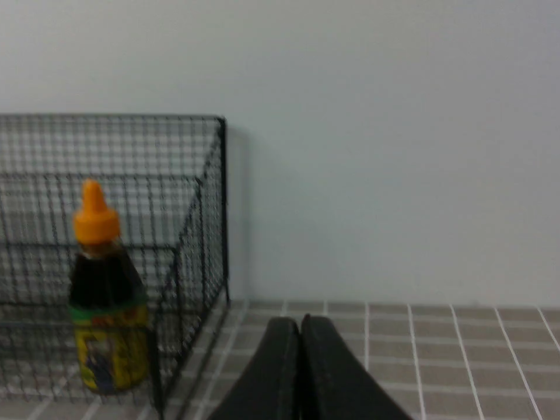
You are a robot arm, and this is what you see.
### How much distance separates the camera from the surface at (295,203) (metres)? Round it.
0.61 meters

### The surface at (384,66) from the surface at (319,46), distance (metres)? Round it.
0.07 meters

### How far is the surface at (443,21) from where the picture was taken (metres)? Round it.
0.52 meters

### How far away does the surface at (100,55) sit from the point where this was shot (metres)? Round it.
0.58 meters

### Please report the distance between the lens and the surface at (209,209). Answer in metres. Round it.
0.59 meters

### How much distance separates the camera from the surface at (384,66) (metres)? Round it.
0.54 meters

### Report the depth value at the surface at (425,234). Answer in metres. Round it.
0.60 meters

